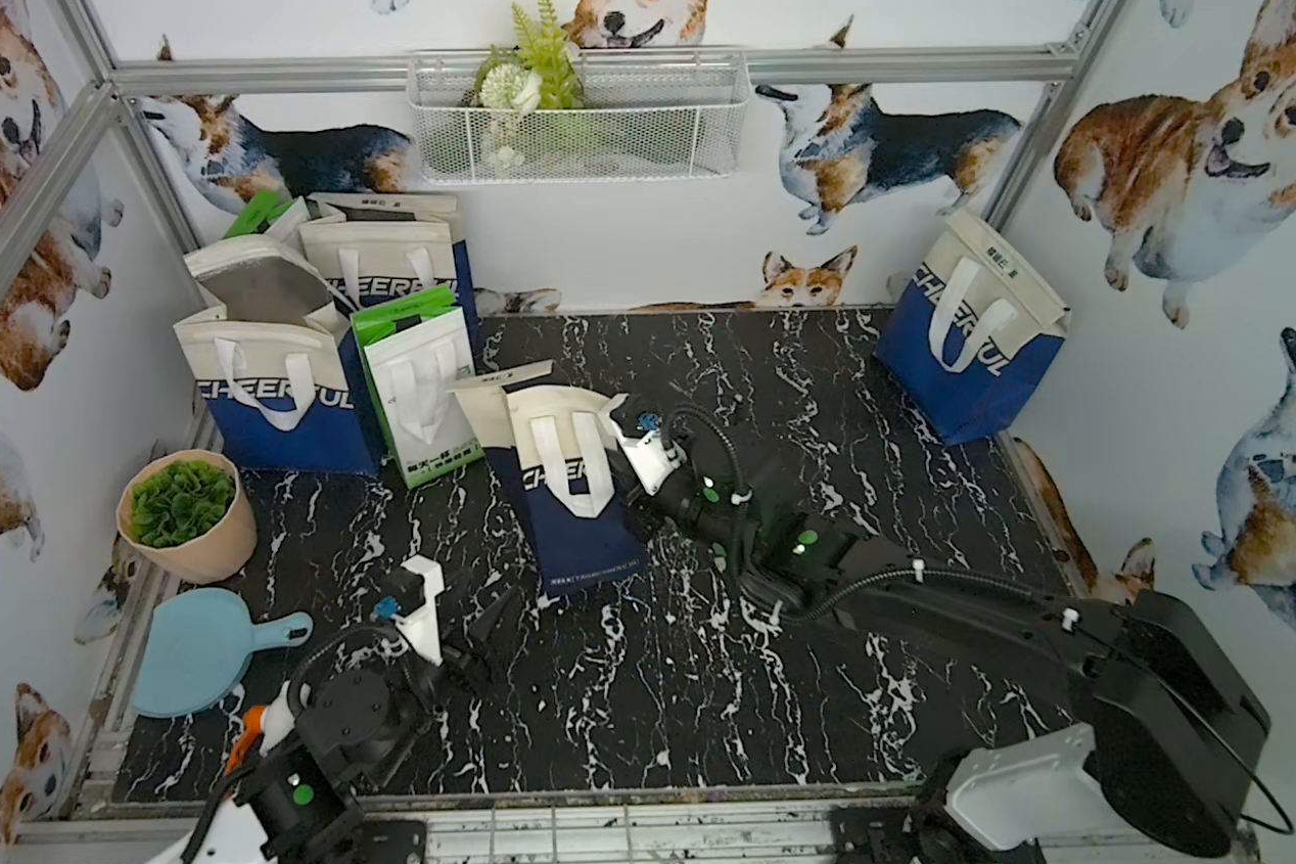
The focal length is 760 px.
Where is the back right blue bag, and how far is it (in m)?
(977, 332), 0.972 m
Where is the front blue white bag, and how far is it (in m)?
(371, 252), 0.991 m
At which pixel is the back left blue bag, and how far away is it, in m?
(280, 368), 0.886 m
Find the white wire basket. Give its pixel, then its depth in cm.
(645, 115), 86.0 cm
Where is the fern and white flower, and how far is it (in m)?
(540, 74), 0.836 m
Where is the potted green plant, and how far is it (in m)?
(188, 514), 0.895 m
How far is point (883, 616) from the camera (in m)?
0.56
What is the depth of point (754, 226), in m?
1.16
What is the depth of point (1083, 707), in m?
0.46
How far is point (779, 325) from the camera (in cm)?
123.3
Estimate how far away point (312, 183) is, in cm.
108.2
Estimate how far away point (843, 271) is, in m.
1.24
